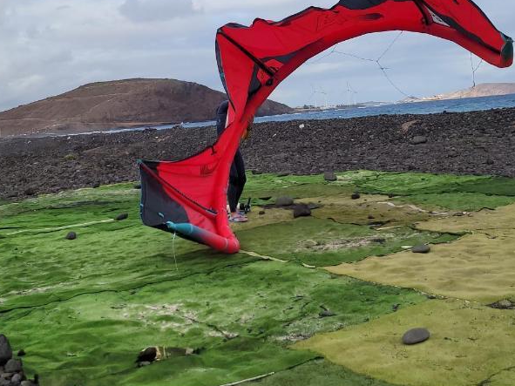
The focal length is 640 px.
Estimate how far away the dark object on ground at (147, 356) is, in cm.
487.9
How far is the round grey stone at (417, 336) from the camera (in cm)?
469.1
